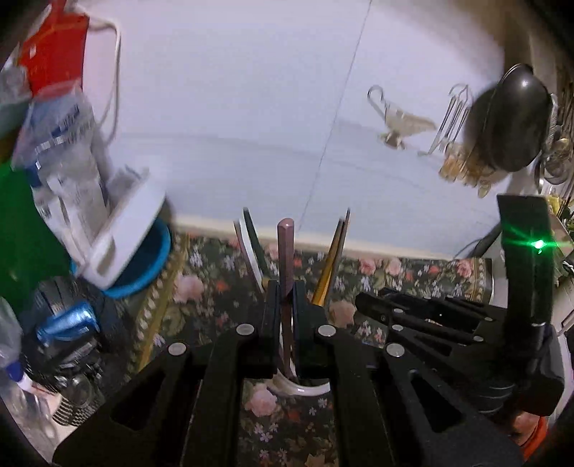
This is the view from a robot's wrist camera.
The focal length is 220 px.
depth of point (115, 176)
23.1 cm

need distance the white cup near (308, 390) to point (260, 345)
15.1 cm

Point to a blue bowl, then give the depth in centimeters.
(143, 273), 26.4 cm

What's the camera depth reading for point (365, 257)?
43.4 cm

Any slim mauve stick-like utensil in view? (Y/N)
Y

